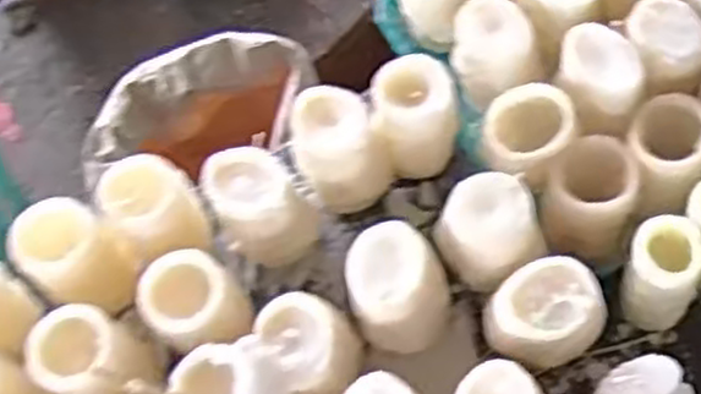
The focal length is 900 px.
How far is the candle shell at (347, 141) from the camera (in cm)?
71.3
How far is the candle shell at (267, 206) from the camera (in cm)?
70.8
